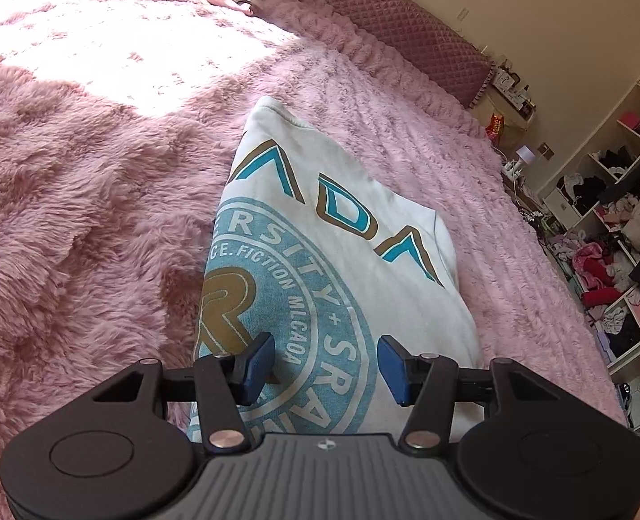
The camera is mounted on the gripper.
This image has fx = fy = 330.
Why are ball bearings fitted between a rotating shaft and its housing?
They reduce friction and support the shaft so it can turn smoothly.

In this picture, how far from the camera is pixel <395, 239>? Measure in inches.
approximately 12.8 in

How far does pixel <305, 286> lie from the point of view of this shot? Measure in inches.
approximately 8.1 in

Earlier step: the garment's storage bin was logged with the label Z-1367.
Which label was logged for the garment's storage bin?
The storage bin was logged with the label Z-1367.

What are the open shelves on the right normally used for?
Storing clothes and other belongings

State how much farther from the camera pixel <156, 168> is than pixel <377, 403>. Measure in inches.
approximately 2.5 in

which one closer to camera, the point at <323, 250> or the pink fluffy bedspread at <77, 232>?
the pink fluffy bedspread

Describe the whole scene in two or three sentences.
A folded white garment with a blue and brown printed design lies on a fluffy pink bedspread, with a black gripper in front of it. On the right, open shelves hold piles of clothes, and a small corner surface near the headboard holds assorted items. Bright light falls on the upper left of the bed.

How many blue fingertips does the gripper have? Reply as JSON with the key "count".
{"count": 2}

